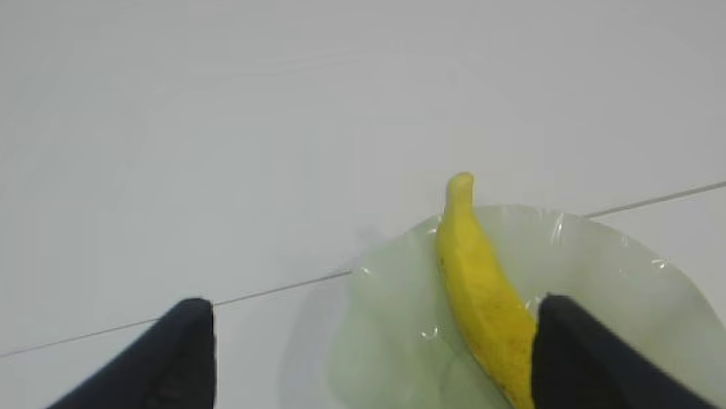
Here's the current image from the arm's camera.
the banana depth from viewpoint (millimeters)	396
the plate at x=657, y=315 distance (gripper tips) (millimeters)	326
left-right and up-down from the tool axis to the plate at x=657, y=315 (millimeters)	170 to the right, 148 down
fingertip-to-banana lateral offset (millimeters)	72 to the right
